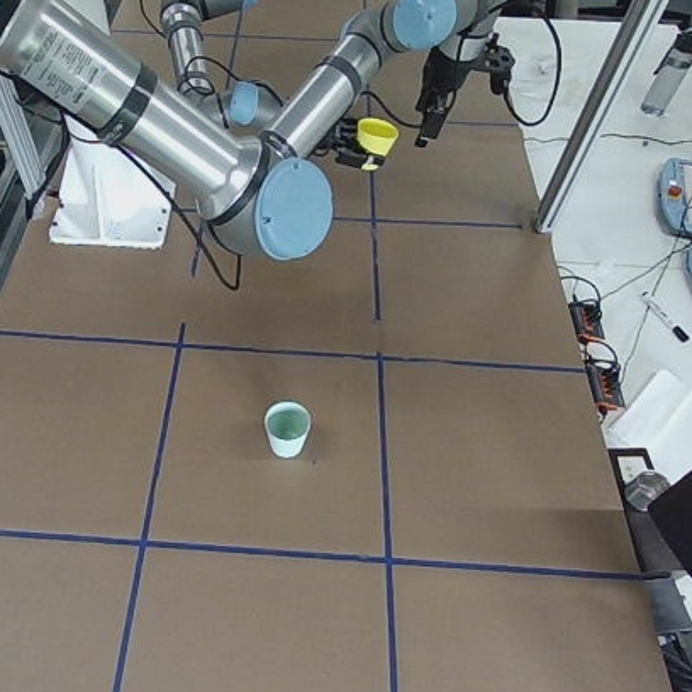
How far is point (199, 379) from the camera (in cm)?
121.1
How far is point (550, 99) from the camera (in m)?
1.933
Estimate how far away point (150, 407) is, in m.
1.168
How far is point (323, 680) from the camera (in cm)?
90.9
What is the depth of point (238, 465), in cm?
109.8
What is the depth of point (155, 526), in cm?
103.9
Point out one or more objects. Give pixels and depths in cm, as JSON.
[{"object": "clear water bottle", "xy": [675, 65], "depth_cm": 180.3}, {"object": "small metal cup", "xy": [641, 492], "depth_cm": 108.3}, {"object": "green plastic cup", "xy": [287, 423], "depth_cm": 111.8}, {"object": "orange black connector strip", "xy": [604, 379], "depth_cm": 128.7}, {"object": "white folded paper", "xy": [657, 411], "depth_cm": 127.1}]
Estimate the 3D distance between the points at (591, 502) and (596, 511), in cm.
1.5
